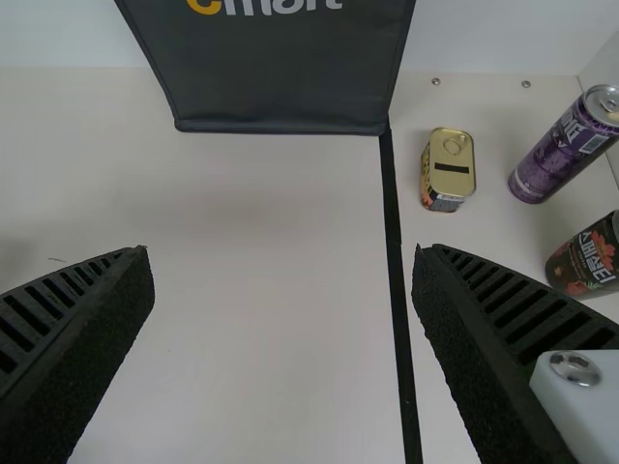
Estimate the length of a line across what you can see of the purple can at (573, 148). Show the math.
Actual span ≈ 5.4 cm
Edge pixels: (552, 128), (588, 163)
Span in pixels = √((588 - 552)² + (163 - 128)²) = 50 px
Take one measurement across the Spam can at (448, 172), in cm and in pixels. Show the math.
Actual span ≈ 10.9 cm
Edge pixels: (448, 129), (448, 212)
Span in pixels = 212 - 129 = 83 px
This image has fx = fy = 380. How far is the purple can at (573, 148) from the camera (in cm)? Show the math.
Depth = focal length × actual span / span in pixels = 380 × 5.4 / 50 = 41.0 cm
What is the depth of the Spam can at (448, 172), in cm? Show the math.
Depth = focal length × actual span / span in pixels = 380 × 10.9 / 83 = 49.9 cm
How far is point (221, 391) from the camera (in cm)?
39.5
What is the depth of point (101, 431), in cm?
37.8
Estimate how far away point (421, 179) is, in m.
0.493
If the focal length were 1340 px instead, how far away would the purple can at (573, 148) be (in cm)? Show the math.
Depth = focal length × actual span / span in pixels = 1340 × 5.4 / 50 = 144.7 cm
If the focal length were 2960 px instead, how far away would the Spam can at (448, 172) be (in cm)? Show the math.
Depth = focal length × actual span / span in pixels = 2960 × 10.9 / 83 = 388.7 cm
